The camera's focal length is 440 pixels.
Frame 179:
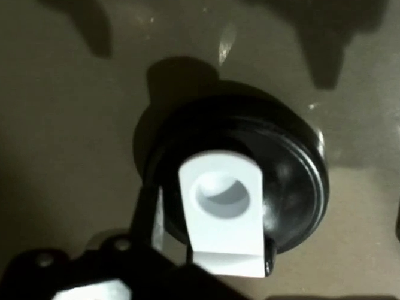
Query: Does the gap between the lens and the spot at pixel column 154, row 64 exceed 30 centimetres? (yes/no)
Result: No.
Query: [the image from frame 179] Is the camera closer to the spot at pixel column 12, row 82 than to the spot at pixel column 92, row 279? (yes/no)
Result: No.
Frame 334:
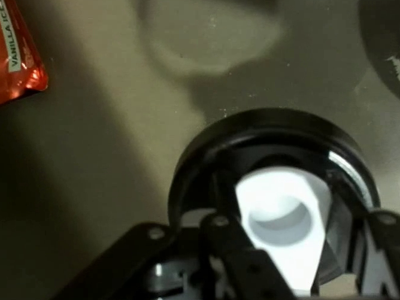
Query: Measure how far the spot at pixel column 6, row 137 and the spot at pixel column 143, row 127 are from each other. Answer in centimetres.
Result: 16.1 centimetres.
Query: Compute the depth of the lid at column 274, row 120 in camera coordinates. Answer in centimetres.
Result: 17.3 centimetres.
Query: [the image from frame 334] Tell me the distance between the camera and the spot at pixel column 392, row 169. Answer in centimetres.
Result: 33.8 centimetres.
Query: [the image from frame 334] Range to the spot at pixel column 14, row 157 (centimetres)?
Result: 46.5 centimetres.
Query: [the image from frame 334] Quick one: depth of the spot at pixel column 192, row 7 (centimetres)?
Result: 33.7 centimetres.
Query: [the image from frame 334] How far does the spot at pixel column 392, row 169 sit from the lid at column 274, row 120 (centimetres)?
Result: 20.6 centimetres.
